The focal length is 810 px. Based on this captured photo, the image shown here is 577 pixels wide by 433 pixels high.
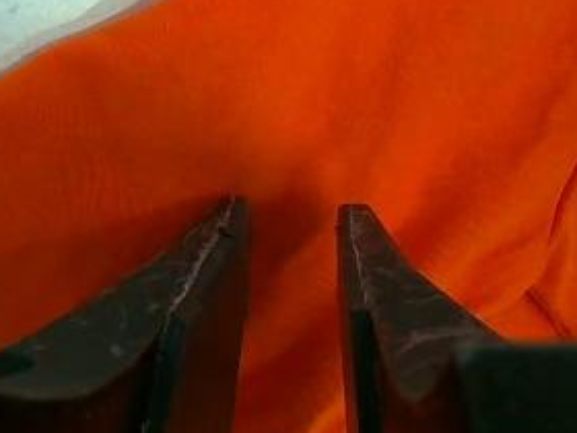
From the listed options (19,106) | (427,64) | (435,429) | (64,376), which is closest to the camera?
(435,429)

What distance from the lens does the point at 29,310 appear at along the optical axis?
13.6cm

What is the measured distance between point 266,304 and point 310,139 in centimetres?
3.3

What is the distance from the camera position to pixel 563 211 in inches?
7.27

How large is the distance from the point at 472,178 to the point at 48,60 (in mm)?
91

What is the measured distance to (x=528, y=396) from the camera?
34 mm

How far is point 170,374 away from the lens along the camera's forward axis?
89 millimetres

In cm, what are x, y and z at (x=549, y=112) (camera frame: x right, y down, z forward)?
(5.8, -2.3, 17.7)

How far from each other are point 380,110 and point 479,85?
25 mm

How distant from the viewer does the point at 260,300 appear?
15.8cm

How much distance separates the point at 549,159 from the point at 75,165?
0.338 ft

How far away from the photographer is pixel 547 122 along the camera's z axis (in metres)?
0.176

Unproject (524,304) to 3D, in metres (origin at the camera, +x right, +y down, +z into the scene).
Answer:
(0.056, 0.021, 0.194)

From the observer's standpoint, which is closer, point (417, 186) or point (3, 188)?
point (3, 188)

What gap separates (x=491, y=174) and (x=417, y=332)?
0.094 metres

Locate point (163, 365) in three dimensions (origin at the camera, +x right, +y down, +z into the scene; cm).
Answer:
(-1.3, 1.6, 8.9)

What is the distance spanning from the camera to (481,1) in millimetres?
162

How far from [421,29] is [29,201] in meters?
0.080

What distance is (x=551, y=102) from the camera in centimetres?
17.7

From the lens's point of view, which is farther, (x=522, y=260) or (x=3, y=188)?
(x=522, y=260)

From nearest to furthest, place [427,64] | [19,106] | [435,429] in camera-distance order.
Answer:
[435,429] < [19,106] < [427,64]

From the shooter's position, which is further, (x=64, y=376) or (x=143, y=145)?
(x=143, y=145)

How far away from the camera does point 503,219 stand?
6.87 inches
